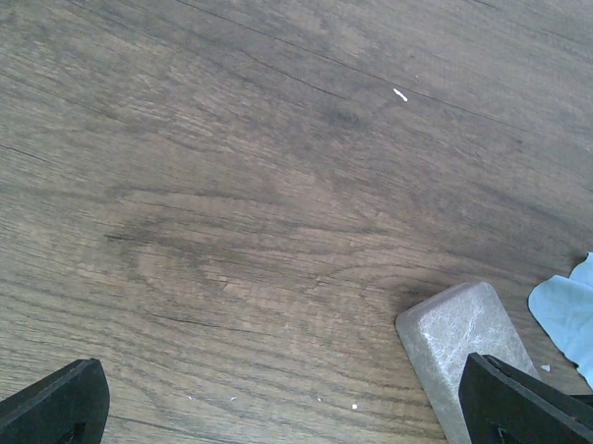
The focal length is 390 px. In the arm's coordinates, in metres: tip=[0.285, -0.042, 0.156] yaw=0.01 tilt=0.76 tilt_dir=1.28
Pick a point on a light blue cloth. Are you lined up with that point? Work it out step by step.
Light blue cloth: at (561, 302)
Spot straight below the gripper: (219, 363)
Gap right in the picture ≈ 0.277 m
Gap up in the picture ≈ 0.041 m
Picture right, in the arm's axes = (cos(yaw), sin(yaw)) = (cos(0.01), sin(0.01)) = (1.000, 0.010)
Picture up, in the arm's axes = (-sin(yaw), cos(yaw)) = (-0.010, 1.000)
Move = gap right · picture right + gap up · picture up = 0.277 · (1.000, 0.010) + 0.041 · (-0.010, 1.000) = (0.277, 0.044) m
New position = tip + move = (0.285, -0.042) + (0.277, 0.044) = (0.562, 0.002) m
Length of the move = √(0.277² + 0.044²) = 0.280 m
Lined up (within 0.02 m)? 0.280 ≥ 0.02, so no
